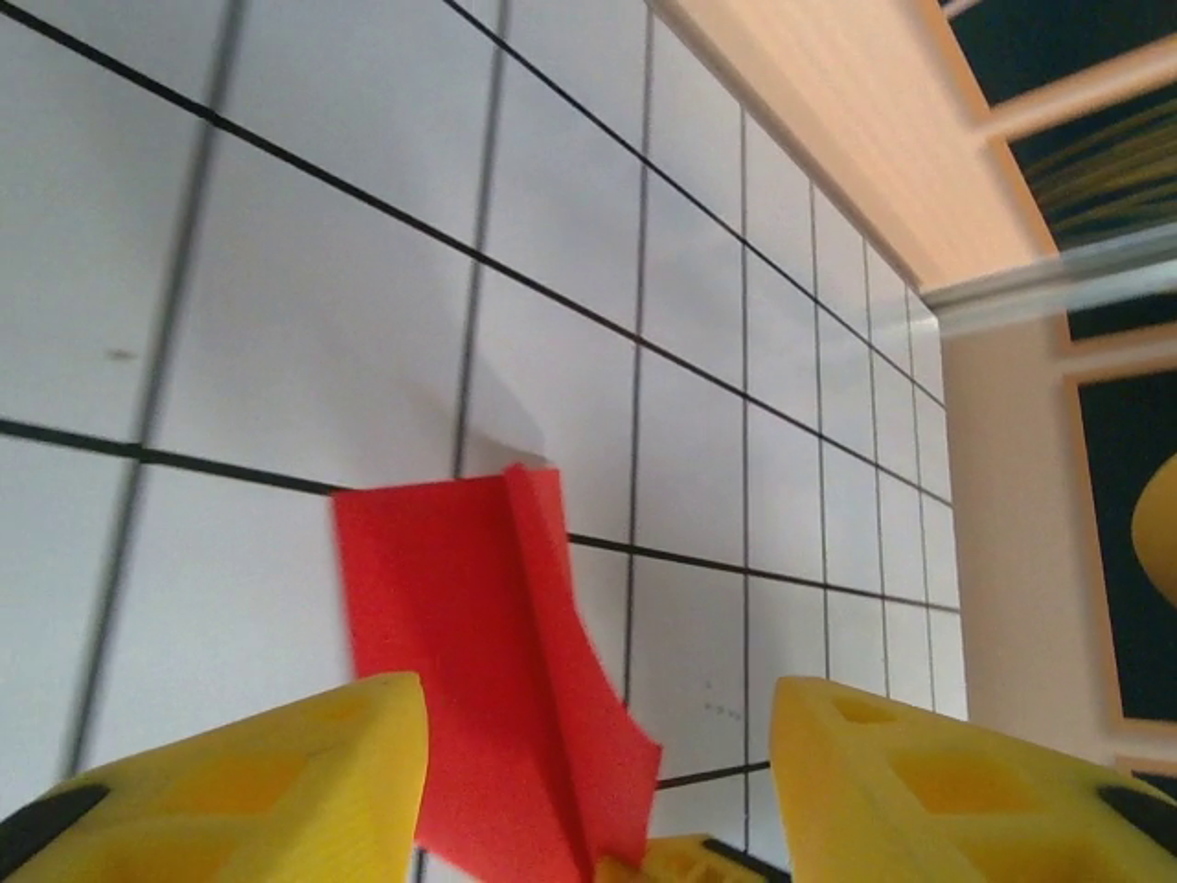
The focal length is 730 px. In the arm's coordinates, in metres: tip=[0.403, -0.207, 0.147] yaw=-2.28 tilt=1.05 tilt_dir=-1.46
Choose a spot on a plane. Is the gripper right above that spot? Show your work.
Plane: pixel (482, 644)
Going straight down, the gripper lands at: (169, 663)
Gap right in the image ≈ 0.101 m
Gap up in the image ≈ 0.002 m
Image right, in the arm's axes = (cos(yaw), sin(yaw)) = (cos(-2.28), sin(-2.28)) = (-0.651, -0.759)
Image up, in the arm's axes = (-sin(yaw), cos(yaw)) = (0.759, -0.651)
Move = gap right * image right + gap up * image up = 0.101 * (-0.651, -0.759) + 0.002 * (0.759, -0.651) = (-0.064, -0.078) m
Target = tip + move = (0.403, -0.207) + (-0.064, -0.078) = (0.339, -0.285) m
Length of the move = sqrt((-0.064)^2 + (-0.078)^2) = 0.101 m
Lined up (within 0.02 m)? 0.101 >= 0.02, so no
